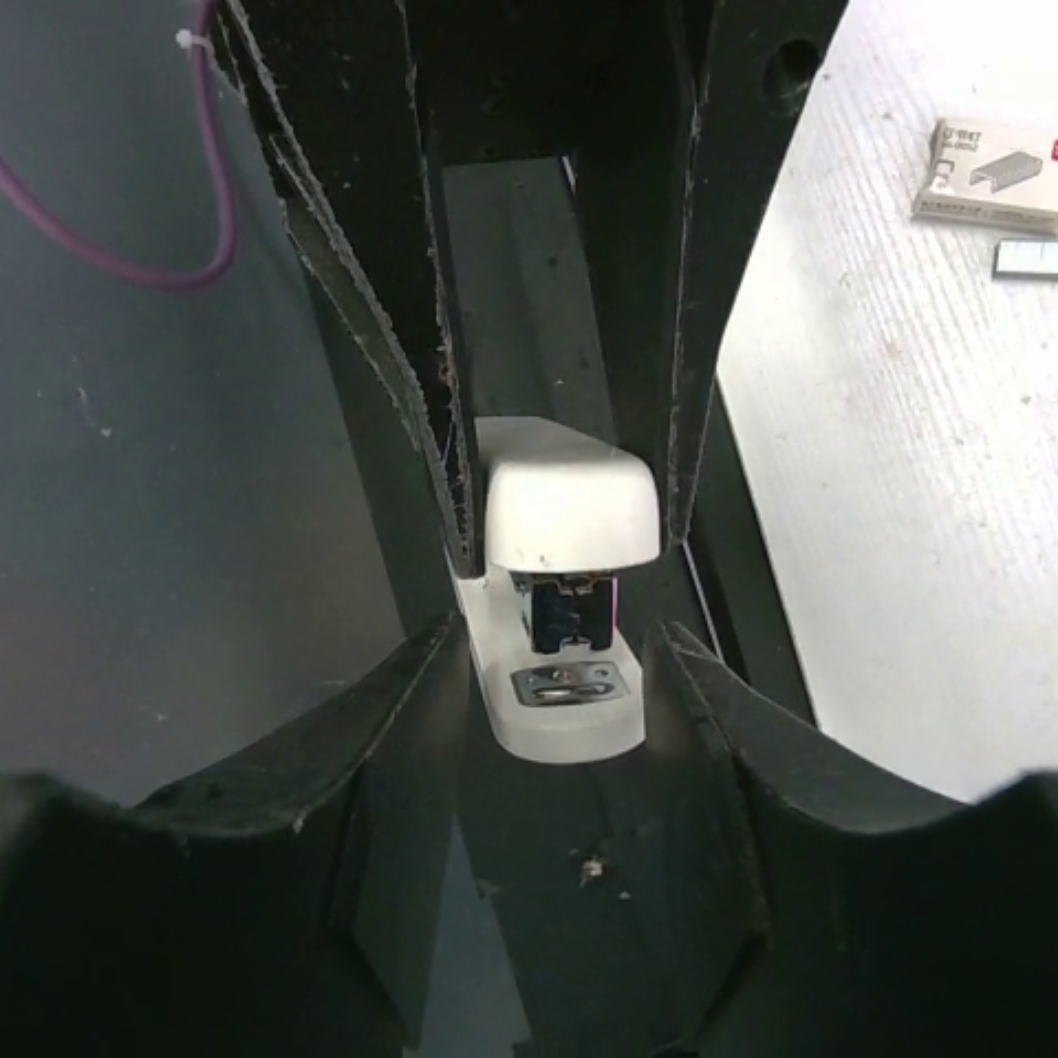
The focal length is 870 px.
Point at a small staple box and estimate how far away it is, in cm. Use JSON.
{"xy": [995, 175], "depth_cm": 30.8}
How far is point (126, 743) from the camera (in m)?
0.443
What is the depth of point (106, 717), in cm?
44.7
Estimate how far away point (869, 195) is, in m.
0.338
